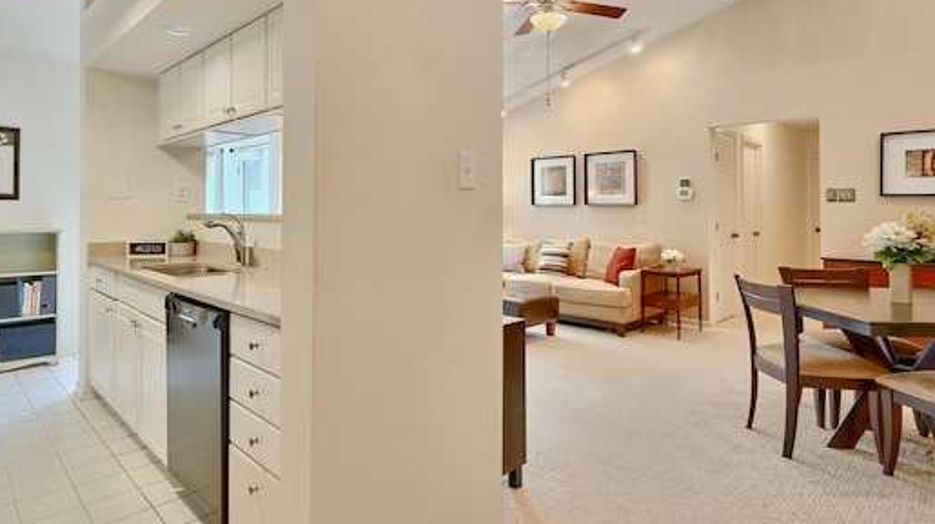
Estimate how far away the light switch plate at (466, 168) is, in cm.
164.1
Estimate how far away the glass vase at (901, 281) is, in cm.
244.1
